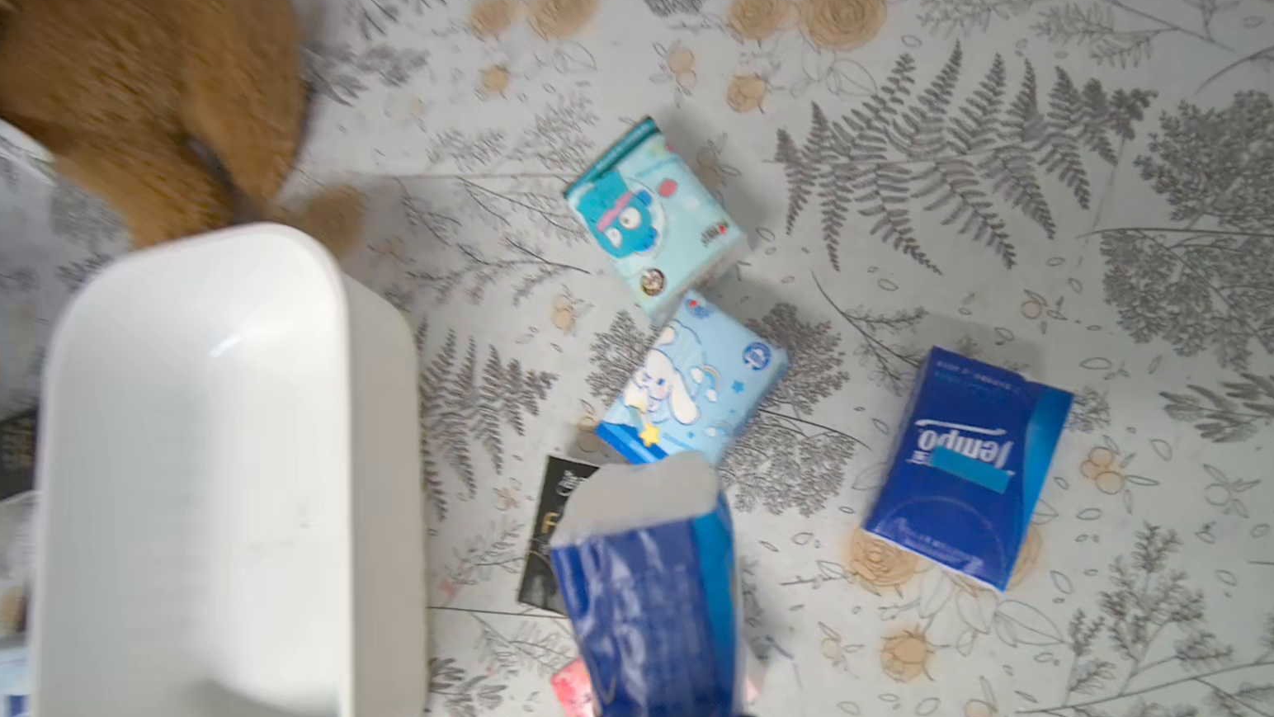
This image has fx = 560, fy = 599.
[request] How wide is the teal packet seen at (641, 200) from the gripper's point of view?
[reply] The span of the teal packet seen at (641, 200) from edge to edge is 49 mm.
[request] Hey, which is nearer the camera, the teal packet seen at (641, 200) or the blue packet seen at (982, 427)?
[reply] Of the teal packet seen at (641, 200) and the blue packet seen at (982, 427), the one in front from the camera's view is the blue packet.
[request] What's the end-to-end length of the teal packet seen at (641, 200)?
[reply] A ruler laid along the teal packet seen at (641, 200) would read about 74 mm.
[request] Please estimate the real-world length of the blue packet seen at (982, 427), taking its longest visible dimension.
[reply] The longest measurement of the blue packet seen at (982, 427) is around 72 mm.
